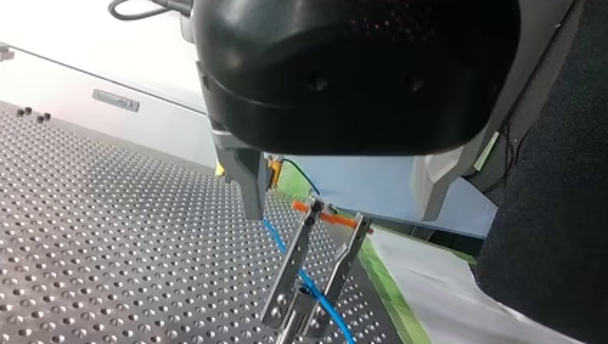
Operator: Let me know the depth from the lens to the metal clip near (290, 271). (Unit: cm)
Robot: Approximately 19.7cm.
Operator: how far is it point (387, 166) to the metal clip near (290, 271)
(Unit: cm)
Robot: Approximately 104.8cm.
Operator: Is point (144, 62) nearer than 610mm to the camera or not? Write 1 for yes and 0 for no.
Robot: 0
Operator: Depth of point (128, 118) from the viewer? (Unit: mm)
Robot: Approximately 1212mm.
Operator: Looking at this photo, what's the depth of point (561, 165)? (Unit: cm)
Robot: Approximately 76.1cm.
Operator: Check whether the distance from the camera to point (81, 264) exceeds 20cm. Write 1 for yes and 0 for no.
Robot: 1
